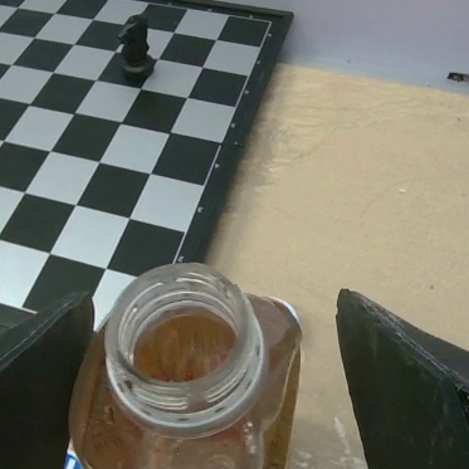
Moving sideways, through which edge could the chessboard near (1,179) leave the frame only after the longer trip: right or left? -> right
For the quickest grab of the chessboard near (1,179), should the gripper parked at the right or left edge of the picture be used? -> left
